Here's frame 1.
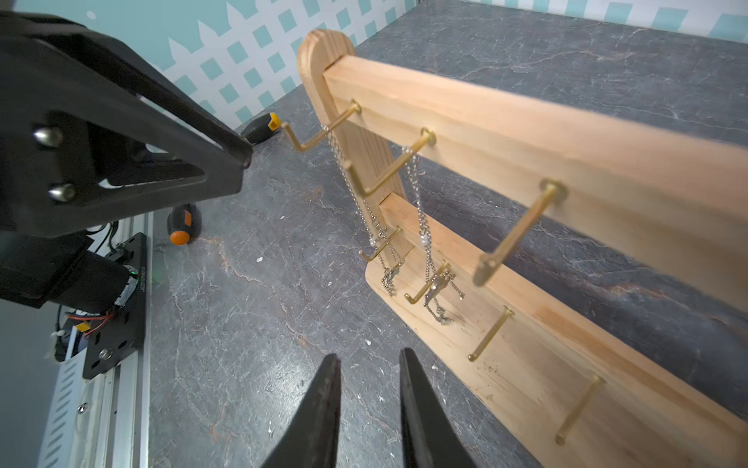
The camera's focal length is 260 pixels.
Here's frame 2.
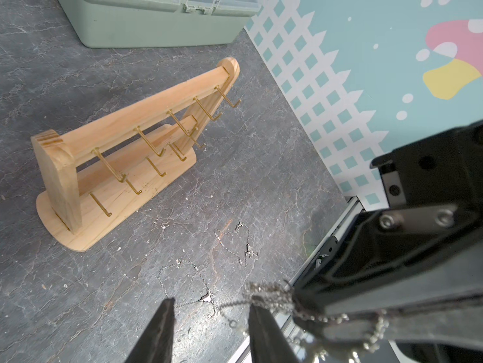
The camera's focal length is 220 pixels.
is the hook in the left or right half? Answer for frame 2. left
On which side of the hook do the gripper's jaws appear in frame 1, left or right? left
